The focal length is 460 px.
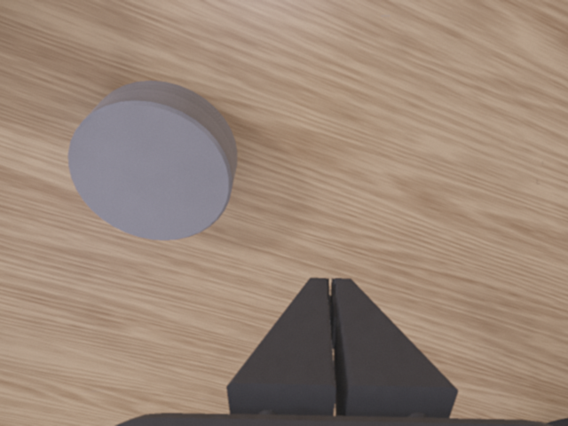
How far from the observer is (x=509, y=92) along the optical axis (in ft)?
0.568

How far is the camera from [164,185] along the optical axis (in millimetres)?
174

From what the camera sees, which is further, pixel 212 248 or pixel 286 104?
pixel 212 248

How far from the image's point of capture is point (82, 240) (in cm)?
21.9

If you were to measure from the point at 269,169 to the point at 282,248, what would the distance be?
0.141 feet

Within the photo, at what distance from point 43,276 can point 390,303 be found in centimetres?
17.5

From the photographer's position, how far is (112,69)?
172mm

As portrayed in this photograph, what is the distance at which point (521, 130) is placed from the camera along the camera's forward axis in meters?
0.182

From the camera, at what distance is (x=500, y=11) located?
0.515ft

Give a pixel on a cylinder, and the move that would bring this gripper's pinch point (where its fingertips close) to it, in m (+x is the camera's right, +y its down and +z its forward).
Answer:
[154, 161], offset (-0.063, -0.048, 0.005)

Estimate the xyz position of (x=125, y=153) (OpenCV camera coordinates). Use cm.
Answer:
(-5.6, -2.1, 16.7)

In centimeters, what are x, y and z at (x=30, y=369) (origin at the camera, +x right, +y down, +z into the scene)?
(-14.7, 9.1, 27.5)

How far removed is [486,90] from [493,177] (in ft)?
0.131

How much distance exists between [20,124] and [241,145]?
0.284 ft

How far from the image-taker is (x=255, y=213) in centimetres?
20.8

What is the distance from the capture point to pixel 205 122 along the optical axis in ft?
0.541

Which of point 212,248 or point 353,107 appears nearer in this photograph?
point 353,107
